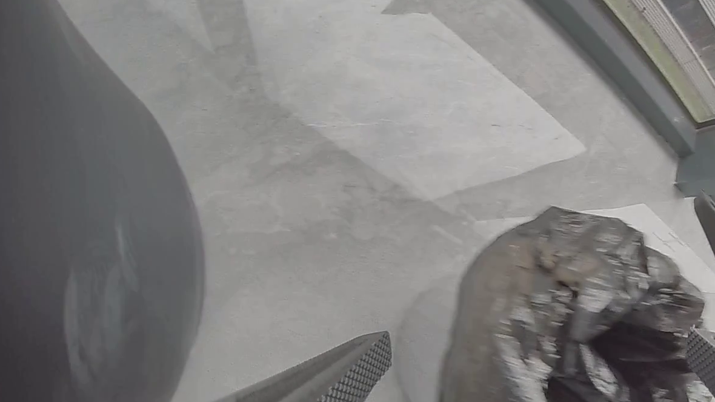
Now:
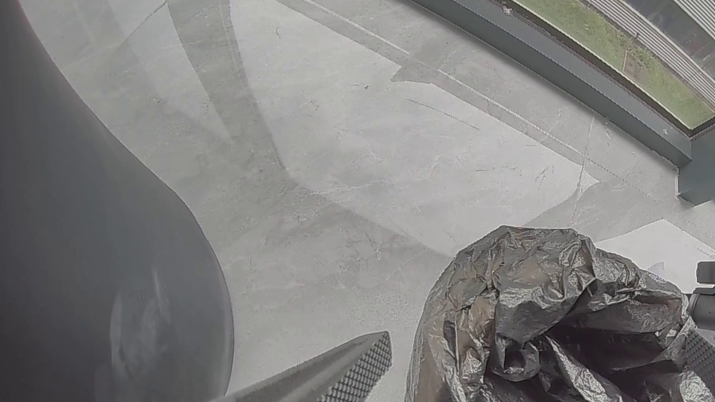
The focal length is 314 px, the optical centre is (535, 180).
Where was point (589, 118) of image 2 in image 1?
[607, 90]
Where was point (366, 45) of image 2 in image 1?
out of view
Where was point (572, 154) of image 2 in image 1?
[586, 124]
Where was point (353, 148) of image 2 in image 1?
[363, 78]
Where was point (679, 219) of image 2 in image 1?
[669, 207]
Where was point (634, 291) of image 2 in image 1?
[673, 293]
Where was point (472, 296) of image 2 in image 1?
[542, 293]
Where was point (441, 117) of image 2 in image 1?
[463, 59]
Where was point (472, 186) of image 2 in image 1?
[486, 142]
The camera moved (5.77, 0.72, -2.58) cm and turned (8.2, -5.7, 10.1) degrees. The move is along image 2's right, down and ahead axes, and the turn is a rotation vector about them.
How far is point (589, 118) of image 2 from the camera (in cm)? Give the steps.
Match in image 1: (607, 90)
Lens distortion: small
With the camera's turn undone = (607, 90) rotated by (-8.2, 5.7, -10.1) degrees = (625, 121)
Disparity in x = 625 − 589 = 36 px
Pixels from centre = 625 − 535 = 90 px
Depth = (focal length × move right − pixels from centre × move ahead) ÷ disparity = (314 × 5.77 − 90 × (-2.58)) ÷ 36 = (1811.78 − (-232.2)) ÷ 36 = 2043.98 ÷ 36 = 56.8 cm
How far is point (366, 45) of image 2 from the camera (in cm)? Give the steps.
Match in image 1: out of view, so can't triangulate
Depth ≈ 38.6 cm
